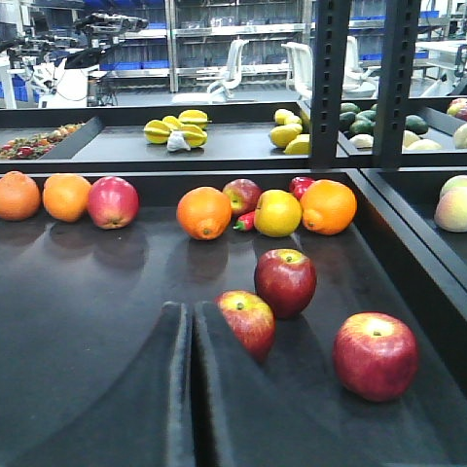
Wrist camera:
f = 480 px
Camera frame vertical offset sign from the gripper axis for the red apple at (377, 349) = down
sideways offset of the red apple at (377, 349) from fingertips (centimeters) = 17.7 right
